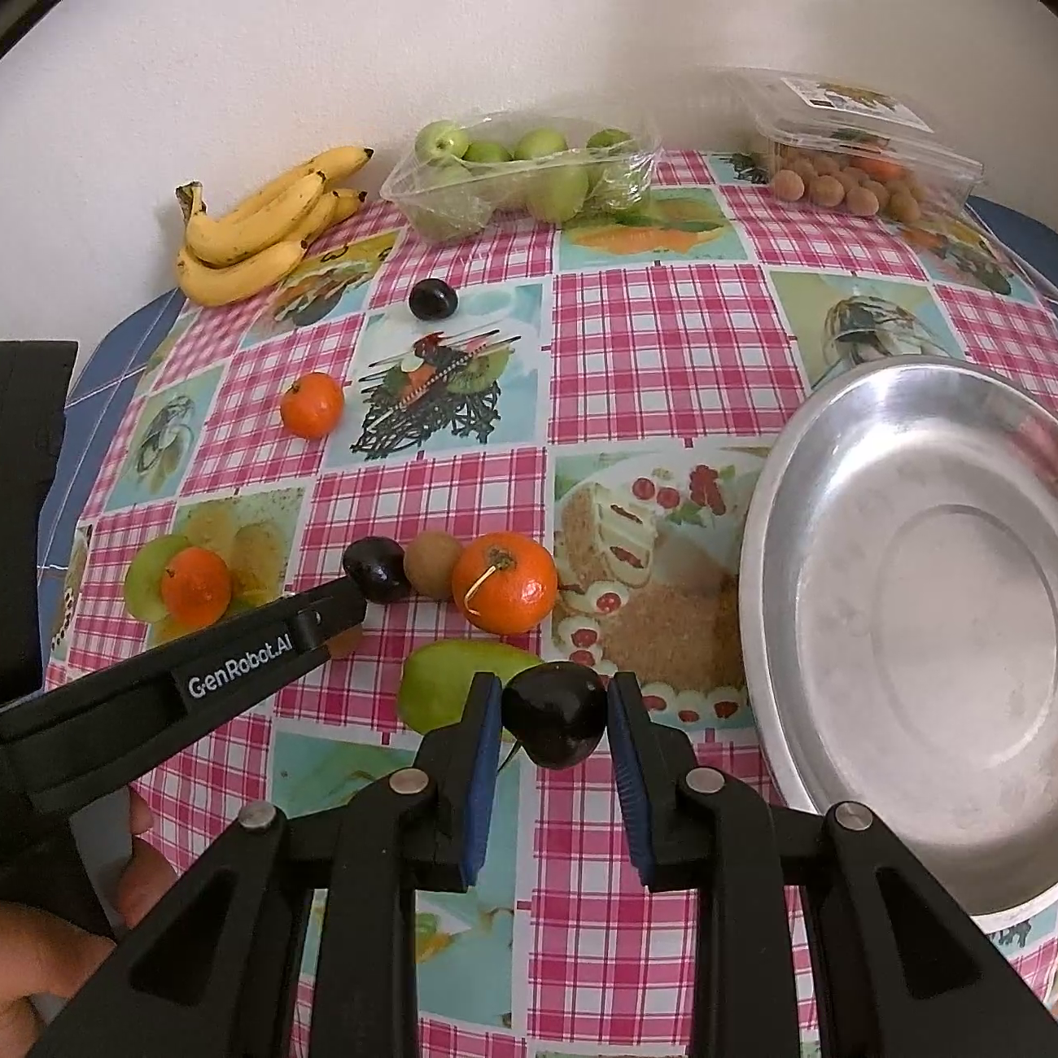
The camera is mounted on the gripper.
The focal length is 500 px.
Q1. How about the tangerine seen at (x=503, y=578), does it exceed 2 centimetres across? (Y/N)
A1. Y

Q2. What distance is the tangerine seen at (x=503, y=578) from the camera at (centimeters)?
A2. 16.6 centimetres

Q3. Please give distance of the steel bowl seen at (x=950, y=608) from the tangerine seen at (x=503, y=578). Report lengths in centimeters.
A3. 18.2 centimetres

